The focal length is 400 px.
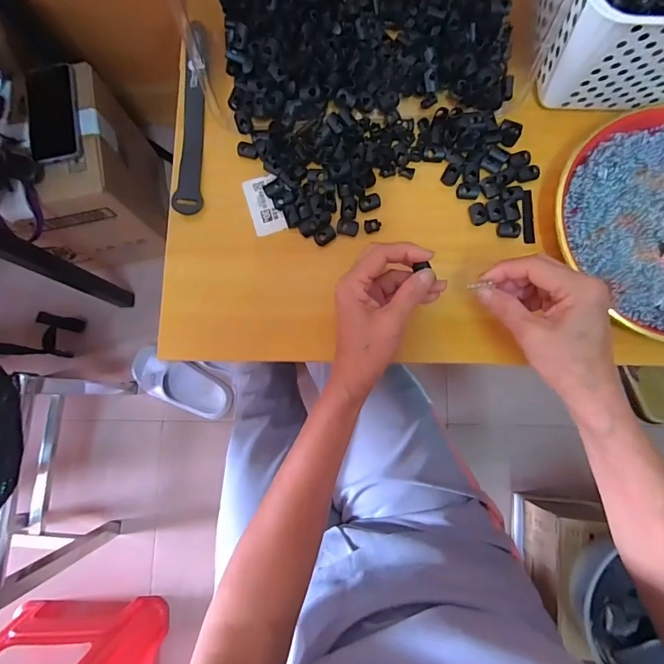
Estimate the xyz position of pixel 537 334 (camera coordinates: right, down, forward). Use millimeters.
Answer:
(146, 2, 285)

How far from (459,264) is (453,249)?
0.052ft

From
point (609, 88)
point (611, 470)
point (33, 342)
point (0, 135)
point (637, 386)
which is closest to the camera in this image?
point (611, 470)

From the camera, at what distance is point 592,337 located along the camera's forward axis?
0.270 metres

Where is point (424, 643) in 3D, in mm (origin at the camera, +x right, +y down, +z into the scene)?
(60, 203, 263)

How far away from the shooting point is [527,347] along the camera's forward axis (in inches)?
11.38

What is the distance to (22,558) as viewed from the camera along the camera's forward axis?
1.993ft

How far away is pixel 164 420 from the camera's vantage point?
2.861 feet

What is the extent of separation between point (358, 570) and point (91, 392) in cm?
70.2

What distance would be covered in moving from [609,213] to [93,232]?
2.650 feet

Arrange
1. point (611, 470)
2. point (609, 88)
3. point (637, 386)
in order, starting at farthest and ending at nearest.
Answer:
point (637, 386) > point (609, 88) > point (611, 470)

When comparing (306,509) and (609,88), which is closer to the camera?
(306,509)

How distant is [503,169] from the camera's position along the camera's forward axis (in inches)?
15.21

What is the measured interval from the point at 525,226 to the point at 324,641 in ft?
1.309

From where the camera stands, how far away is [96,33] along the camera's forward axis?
2.250 feet

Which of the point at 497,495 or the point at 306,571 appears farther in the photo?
the point at 497,495

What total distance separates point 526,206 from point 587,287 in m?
0.149

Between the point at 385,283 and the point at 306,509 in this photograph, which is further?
the point at 385,283

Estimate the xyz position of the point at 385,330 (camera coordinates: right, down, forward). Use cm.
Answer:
(4.0, -0.1, 30.5)

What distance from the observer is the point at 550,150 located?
39.2 cm

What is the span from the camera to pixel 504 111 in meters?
0.395

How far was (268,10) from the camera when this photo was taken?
37.1 centimetres

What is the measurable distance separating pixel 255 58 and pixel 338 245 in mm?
188
